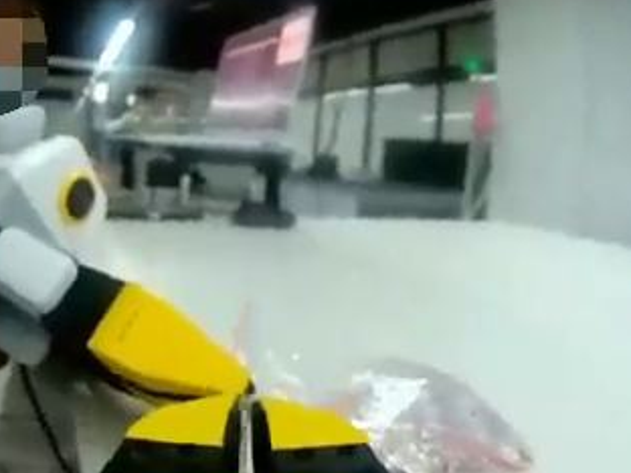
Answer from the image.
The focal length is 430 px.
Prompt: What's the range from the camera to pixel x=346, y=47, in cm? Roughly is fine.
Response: Around 471 cm.

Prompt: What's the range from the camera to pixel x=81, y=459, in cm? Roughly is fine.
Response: Around 12 cm.

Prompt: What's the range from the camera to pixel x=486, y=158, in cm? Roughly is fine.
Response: Around 292 cm.

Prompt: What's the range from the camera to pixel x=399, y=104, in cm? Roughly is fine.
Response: Around 431 cm.

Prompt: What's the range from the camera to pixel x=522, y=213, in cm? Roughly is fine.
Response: Around 276 cm.

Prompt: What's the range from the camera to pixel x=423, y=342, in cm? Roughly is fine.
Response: Around 27 cm.

